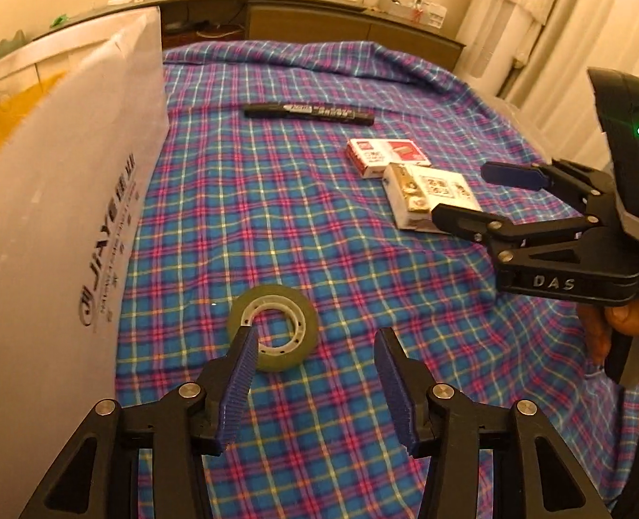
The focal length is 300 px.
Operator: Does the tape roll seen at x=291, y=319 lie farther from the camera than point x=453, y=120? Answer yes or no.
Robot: No
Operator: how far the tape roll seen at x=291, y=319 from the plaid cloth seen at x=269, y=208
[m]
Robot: 0.082 m
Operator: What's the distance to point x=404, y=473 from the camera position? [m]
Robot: 0.125 m
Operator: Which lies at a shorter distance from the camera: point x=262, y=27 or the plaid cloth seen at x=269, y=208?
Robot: The plaid cloth seen at x=269, y=208
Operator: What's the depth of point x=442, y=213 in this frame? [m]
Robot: 0.172 m
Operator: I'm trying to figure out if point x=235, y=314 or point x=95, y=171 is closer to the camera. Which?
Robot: Point x=95, y=171
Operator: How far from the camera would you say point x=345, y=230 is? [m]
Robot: 0.200 m
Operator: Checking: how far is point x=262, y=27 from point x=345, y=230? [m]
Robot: 1.328 m
